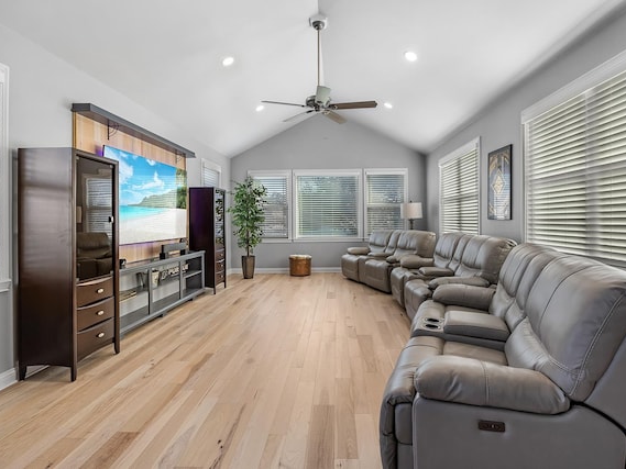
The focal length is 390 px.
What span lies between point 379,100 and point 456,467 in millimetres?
5844

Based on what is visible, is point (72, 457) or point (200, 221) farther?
point (200, 221)

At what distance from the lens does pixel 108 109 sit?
4.08 meters

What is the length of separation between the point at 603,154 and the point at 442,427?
260 centimetres

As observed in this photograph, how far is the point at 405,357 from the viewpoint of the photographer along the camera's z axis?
6.68ft

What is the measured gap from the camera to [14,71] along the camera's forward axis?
9.38 feet

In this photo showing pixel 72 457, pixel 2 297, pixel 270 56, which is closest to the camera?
pixel 72 457

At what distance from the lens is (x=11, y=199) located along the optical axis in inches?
111

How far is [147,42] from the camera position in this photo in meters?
3.66

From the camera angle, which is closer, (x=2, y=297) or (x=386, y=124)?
(x=2, y=297)

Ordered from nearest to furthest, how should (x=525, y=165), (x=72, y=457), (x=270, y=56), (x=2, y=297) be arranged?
(x=72, y=457) < (x=2, y=297) < (x=525, y=165) < (x=270, y=56)

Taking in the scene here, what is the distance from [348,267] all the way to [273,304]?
2.29m

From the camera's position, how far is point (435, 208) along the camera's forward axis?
7665mm

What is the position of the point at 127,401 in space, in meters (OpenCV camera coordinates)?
(-1.20, 1.08, 2.53)

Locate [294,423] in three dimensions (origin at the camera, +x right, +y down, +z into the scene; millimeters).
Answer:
(-106, 1078, 2216)

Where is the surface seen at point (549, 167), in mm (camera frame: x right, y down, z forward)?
(2218, -629, 3594)

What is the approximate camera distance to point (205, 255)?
241 inches

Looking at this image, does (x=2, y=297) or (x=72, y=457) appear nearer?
(x=72, y=457)

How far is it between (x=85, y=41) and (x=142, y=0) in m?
0.62

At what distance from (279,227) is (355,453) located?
6776 mm

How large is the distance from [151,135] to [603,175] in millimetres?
4453

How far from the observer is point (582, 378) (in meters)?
1.31

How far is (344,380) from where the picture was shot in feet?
9.15
